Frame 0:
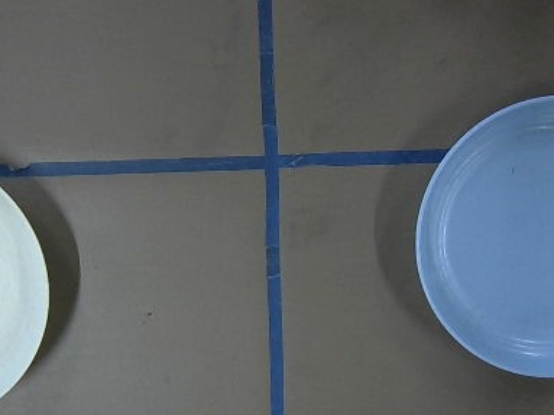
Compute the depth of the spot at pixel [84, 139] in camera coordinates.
Close to 492 mm.

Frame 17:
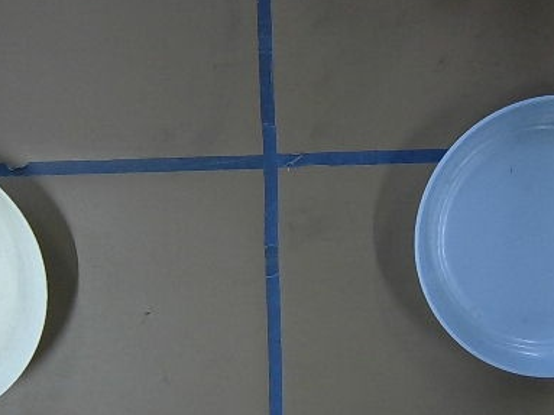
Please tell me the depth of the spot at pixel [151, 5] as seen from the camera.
Looks like 486 mm.

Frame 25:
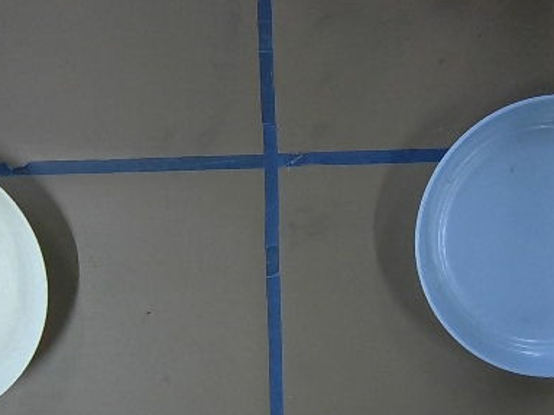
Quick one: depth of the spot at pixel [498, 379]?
Maybe 507 mm.

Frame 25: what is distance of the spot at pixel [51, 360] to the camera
Depth: 500 mm.

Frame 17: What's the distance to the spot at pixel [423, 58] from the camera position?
I'd estimate 492 mm.

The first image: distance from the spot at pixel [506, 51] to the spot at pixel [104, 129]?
Just about 296 mm.

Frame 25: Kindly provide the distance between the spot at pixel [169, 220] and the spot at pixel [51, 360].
Estimated: 140 mm.

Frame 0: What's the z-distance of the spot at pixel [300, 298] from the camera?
Close to 501 mm.

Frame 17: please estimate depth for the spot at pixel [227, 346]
501 mm from the camera.

